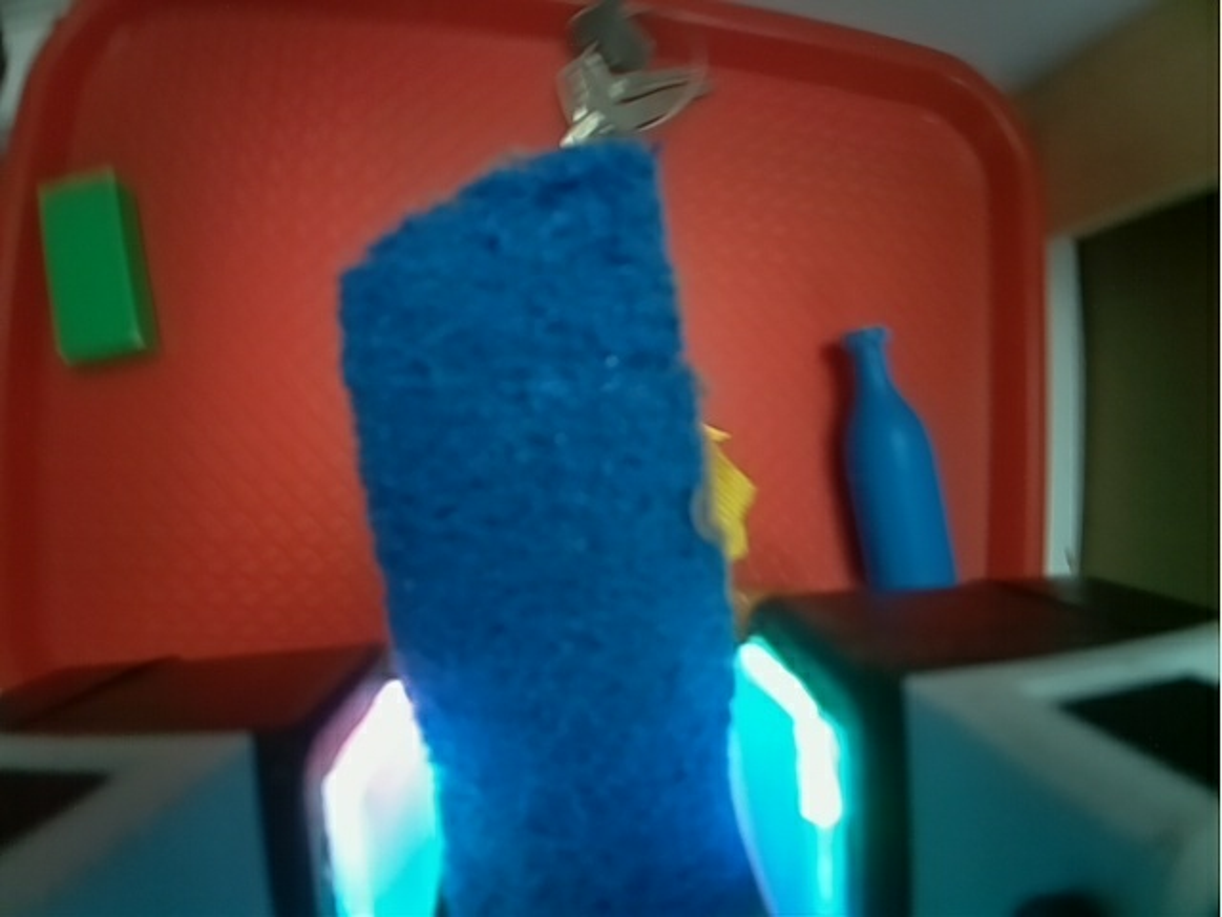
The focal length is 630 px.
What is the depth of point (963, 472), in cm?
26.8
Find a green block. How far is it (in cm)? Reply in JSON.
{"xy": [90, 224], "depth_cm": 20.0}
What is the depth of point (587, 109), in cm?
23.2
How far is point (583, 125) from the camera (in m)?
0.232
